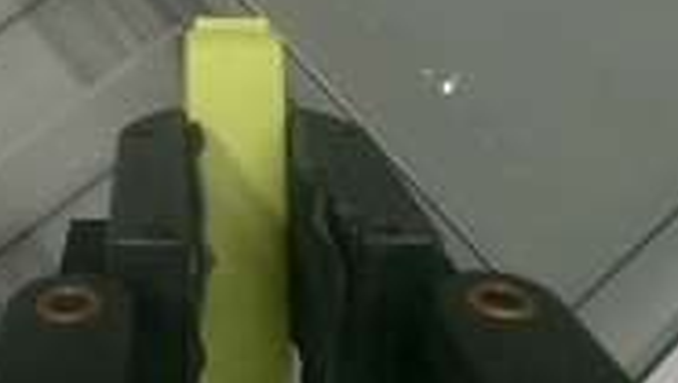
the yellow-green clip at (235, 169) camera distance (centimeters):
9
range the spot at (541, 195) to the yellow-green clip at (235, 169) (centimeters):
11
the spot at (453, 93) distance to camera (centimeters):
19
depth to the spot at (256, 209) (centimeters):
9
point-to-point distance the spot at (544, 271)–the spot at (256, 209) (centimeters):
11
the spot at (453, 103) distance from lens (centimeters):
19
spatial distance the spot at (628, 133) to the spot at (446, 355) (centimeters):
14
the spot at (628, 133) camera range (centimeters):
20
